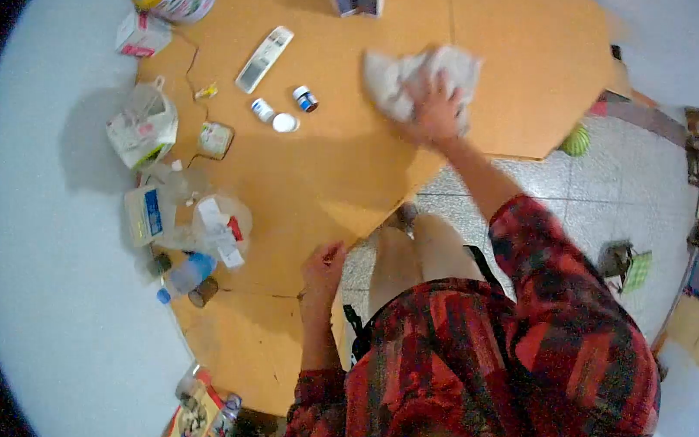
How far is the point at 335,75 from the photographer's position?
1.556ft

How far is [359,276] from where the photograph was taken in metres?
1.367

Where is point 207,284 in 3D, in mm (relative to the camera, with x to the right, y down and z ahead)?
(-377, 173, 615)

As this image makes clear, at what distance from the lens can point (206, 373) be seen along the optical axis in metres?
0.817

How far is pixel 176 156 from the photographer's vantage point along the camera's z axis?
0.551 metres

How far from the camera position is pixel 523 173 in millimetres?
1106

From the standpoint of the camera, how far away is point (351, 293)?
1.389m

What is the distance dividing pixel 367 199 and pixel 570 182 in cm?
129.7

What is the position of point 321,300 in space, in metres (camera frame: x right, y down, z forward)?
(-0.048, 0.135, 0.421)

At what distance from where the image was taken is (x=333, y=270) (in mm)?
442

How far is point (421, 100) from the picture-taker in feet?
1.410

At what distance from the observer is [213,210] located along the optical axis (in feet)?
1.603

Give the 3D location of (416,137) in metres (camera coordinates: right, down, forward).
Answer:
(0.117, -0.143, 0.444)
